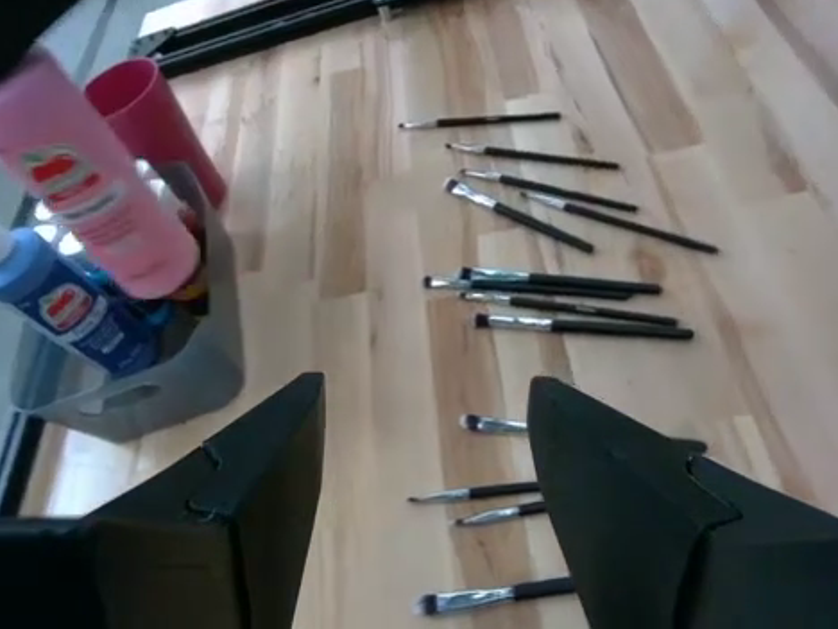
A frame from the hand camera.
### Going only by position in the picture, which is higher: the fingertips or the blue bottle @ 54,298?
the blue bottle @ 54,298

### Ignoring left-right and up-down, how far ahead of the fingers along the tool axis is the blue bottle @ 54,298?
~257 mm

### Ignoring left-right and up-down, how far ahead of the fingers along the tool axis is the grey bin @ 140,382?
~232 mm

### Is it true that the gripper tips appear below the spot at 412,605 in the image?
no

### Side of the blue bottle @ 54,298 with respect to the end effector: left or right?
left

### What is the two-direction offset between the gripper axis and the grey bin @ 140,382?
160 mm to the left / 112 mm down

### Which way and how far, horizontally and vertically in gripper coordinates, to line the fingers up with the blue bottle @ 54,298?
219 mm to the left / 64 mm down

